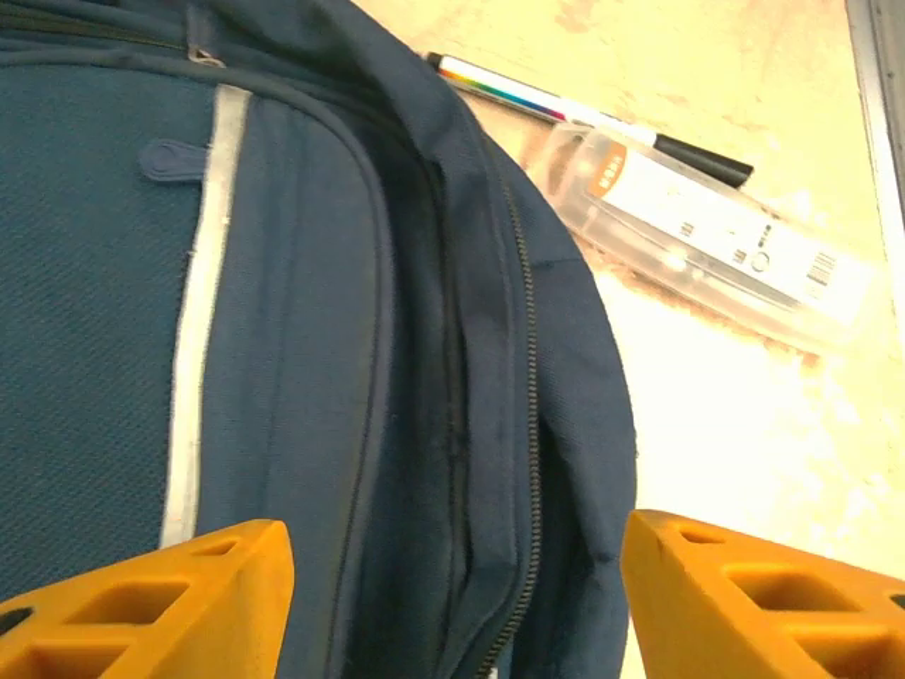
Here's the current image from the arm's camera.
**Question:** Give the horizontal offset in the image from the fingertips to the backpack located at (293, 303). Give it in cm.
**Answer:** 5 left

**Question:** Give the horizontal offset in the image from the fingertips to the dark zipper located at (532, 456). Give it in cm.
**Answer:** 2 right

**Question:** What depth does the camera see the backpack located at (293, 303) at, in cm? Just the number.
**Answer:** 16

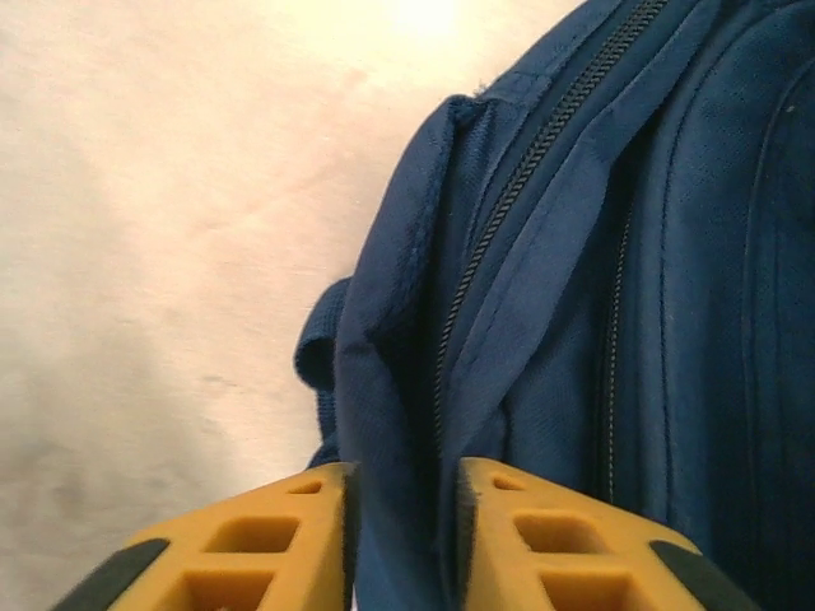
**Question:** Give the horizontal offset in the image from the fingertips to the zip located at (541, 147). Give it in cm.
**Answer:** 3 right

**Question:** Give the horizontal offset in the image from the fingertips to the backpack located at (576, 304). Give it in cm.
**Answer:** 5 right

**Question:** What depth does the camera see the zip located at (541, 147) at, in cm? Just the number.
**Answer:** 12

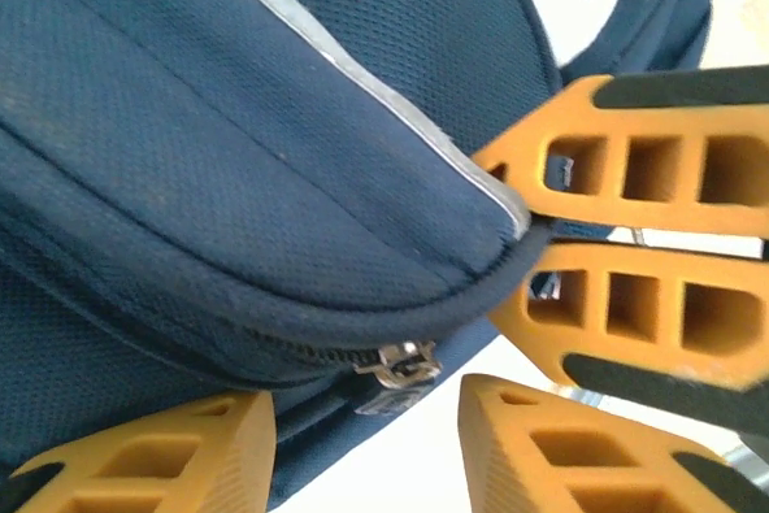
**Question:** Give the horizontal offset in the image from the fingertips to the backpack located at (221, 111). Give it in cm.
**Answer:** 2 left

**Question:** What depth does the camera see the backpack located at (221, 111) at, in cm? Just the number.
**Answer:** 7

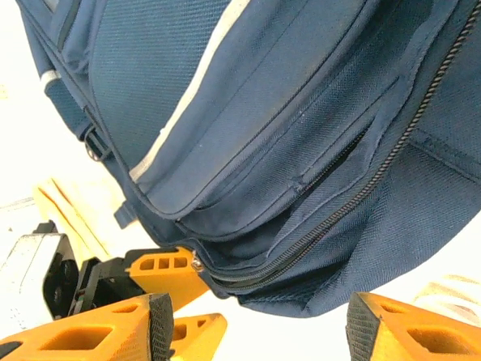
**Question:** What depth does the camera see the zipper located at (267, 274) at, in cm? Just the number.
**Answer:** 19

